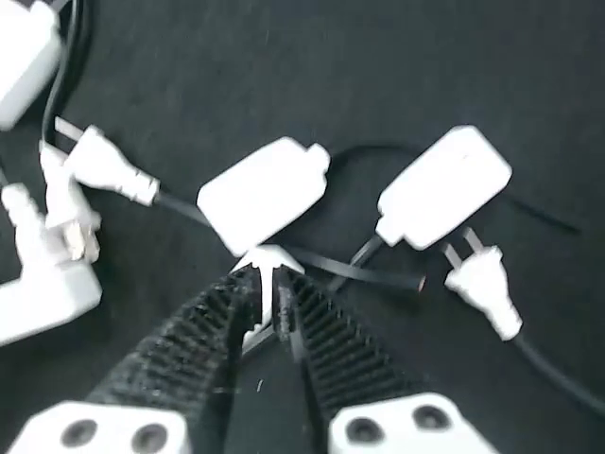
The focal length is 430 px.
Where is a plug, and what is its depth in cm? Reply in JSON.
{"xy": [483, 281], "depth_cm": 19.0}
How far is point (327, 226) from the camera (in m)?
0.200
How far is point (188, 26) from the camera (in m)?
0.202
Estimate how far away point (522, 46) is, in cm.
20.0
